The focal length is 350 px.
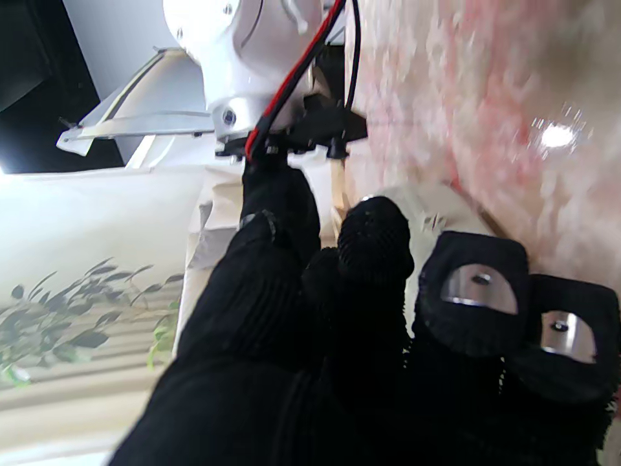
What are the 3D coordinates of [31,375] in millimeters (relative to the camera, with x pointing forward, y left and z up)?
(611, 459, -235)

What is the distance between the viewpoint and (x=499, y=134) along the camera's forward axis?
0.260 metres

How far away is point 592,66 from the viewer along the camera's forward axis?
0.177 m

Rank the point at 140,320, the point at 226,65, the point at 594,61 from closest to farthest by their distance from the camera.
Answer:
the point at 594,61 < the point at 226,65 < the point at 140,320

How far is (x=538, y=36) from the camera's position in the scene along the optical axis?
0.212 metres

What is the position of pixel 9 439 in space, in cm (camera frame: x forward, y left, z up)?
(53.4, 43.4, -29.9)

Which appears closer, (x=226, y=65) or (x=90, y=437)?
(x=226, y=65)

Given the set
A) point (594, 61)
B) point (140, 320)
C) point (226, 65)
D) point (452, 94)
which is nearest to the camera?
point (594, 61)

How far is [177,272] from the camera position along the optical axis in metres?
0.809

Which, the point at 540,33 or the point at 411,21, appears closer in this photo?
the point at 540,33

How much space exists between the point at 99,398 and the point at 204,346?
25.34 inches

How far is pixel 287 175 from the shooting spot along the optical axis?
244 mm

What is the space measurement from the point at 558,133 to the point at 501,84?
6.9 cm

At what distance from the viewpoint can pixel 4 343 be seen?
0.664m

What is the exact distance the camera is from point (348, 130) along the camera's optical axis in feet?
0.751

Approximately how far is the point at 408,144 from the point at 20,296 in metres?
0.810

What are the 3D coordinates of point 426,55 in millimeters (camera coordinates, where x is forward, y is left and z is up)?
(366, -123, 187)

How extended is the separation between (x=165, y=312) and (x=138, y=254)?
21.4 centimetres

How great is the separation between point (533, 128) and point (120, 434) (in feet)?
2.103

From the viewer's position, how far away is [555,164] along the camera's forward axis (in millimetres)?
208

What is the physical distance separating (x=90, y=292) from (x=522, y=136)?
820 mm

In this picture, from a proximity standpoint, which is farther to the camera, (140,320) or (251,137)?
(140,320)

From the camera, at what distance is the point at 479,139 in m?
0.286
